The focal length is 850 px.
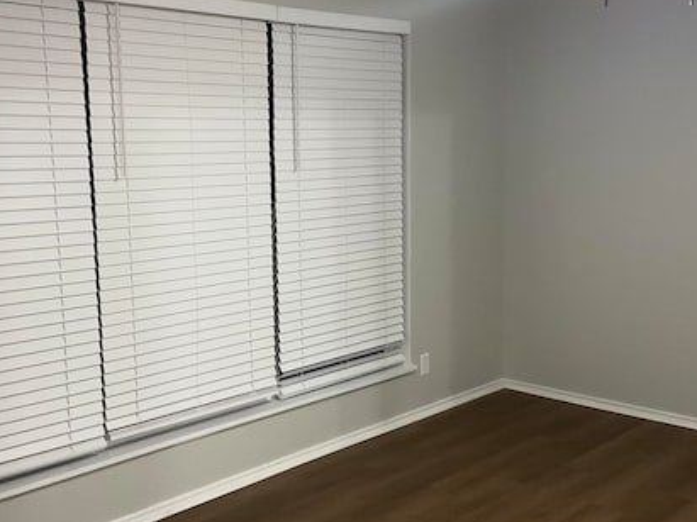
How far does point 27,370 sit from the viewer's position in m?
2.93

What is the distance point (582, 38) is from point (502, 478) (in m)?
2.36

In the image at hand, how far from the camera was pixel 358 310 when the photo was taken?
4141 mm

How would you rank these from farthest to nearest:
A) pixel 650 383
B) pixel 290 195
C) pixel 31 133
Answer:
pixel 650 383, pixel 290 195, pixel 31 133

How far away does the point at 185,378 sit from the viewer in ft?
11.2

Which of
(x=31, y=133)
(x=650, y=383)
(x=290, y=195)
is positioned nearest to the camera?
(x=31, y=133)

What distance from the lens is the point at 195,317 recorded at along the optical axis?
11.3 ft

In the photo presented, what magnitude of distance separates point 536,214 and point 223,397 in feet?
7.30

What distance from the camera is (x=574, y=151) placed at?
4.67 metres

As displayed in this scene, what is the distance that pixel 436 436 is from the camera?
4.27 m

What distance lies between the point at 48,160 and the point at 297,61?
1229 millimetres

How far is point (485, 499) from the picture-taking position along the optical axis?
3.54 metres

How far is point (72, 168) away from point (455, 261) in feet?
7.57

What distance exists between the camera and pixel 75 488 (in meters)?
3.12

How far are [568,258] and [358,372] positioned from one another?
1.44 meters

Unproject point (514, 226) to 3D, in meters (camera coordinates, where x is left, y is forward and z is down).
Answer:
(-0.96, 4.97, -0.20)

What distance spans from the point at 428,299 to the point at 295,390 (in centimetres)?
101

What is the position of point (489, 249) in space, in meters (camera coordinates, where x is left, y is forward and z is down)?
(-0.81, 4.91, -0.06)

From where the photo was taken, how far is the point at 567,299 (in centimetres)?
480

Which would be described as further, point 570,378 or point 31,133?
point 570,378

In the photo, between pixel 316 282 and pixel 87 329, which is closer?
pixel 87 329

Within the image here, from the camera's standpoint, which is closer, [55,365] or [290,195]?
[55,365]

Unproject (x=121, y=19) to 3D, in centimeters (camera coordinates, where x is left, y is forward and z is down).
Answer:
(82, 308, -87)
